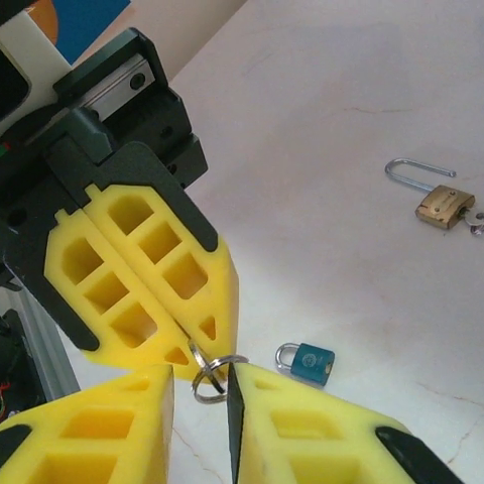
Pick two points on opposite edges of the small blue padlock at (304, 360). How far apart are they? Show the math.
Physical span ≈ 4.4 cm
Edges: (276, 351), (331, 370)
Apparent span = √((331 - 276)² + (370 - 351)²) = 58 px
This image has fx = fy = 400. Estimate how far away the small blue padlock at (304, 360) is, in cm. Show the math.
Depth = focal length · physical span / apparent span = 400 · 4.4 / 58 = 30.3 cm
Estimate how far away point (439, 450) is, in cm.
22.1
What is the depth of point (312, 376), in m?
0.276
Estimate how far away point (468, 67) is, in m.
0.360
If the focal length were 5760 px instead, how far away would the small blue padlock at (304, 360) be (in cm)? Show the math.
Depth = focal length · physical span / apparent span = 5760 · 4.4 / 58 = 437.0 cm
